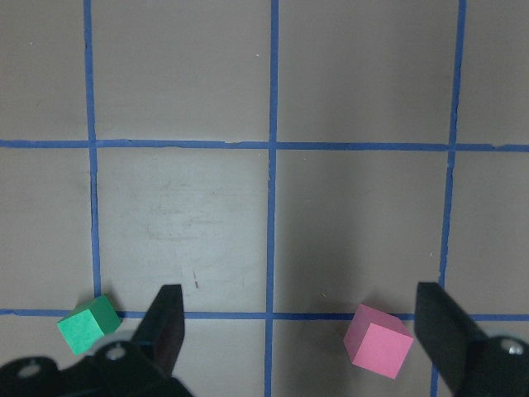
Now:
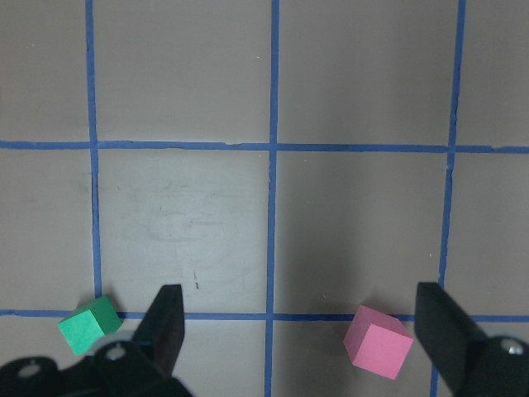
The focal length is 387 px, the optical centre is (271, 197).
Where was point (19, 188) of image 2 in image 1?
[17, 188]
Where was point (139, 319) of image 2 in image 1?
[139, 319]
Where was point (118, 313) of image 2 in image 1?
[117, 313]
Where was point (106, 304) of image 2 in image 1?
[105, 304]
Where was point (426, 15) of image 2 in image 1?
[426, 12]
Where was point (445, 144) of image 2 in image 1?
[446, 142]
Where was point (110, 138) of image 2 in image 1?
[109, 137]
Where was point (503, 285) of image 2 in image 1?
[504, 284]
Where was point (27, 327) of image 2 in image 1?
[26, 327]
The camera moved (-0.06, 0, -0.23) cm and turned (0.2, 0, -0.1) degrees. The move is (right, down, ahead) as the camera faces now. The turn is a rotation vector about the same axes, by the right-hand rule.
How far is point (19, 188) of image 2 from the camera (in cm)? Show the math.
In image 1: (17, 188)
Lens distortion: small
Without the rotation = (17, 188) rotated by (-0.2, 0, 0.1) degrees = (17, 189)
Disparity in x = 17 - 19 = -2 px, too small to triangulate
Depth ≈ 51.6 cm
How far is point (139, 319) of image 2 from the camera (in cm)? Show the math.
In image 1: (139, 319)
Lens distortion: small
Without the rotation = (139, 319) rotated by (-0.2, 0, 0.1) degrees = (139, 320)
Disparity in y = 320 - 319 = 1 px, too small to triangulate
Depth ≈ 53.9 cm
